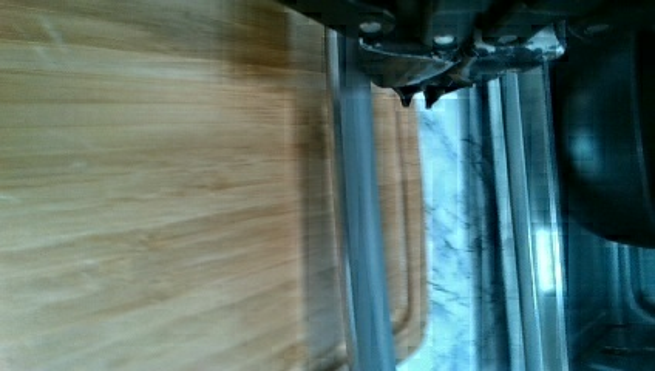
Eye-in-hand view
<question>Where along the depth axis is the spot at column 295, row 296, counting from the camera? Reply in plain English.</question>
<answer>About 6.9 inches from the camera.</answer>
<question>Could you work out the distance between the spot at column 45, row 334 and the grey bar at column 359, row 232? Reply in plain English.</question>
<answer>Approximately 3.8 inches.</answer>
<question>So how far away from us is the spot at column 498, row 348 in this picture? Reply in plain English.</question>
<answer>Somewhere near 13.1 inches.</answer>
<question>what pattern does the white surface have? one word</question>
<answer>marbled</answer>
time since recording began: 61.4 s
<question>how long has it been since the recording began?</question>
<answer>it's been 61.4 seconds since the recording began.</answer>
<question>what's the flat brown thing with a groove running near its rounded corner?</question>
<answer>a wooden cutting board</answer>
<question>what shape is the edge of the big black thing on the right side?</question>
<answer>rounded, like a curve</answer>
